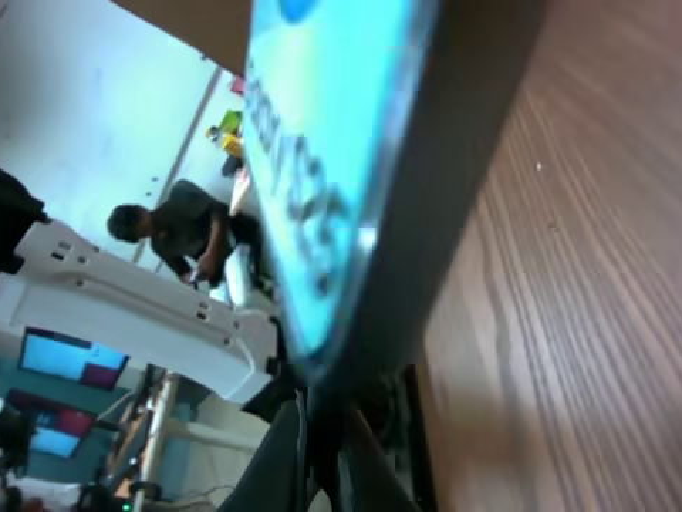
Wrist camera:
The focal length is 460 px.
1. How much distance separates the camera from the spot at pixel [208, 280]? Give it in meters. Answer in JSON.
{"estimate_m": 2.66}
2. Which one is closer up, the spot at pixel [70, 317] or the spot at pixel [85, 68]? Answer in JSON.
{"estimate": "spot at pixel [70, 317]"}
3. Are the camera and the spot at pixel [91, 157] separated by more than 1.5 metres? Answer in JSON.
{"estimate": true}
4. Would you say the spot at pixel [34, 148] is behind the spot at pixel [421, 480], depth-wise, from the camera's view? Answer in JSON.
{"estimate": true}
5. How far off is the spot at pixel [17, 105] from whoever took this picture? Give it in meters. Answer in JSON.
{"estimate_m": 2.53}
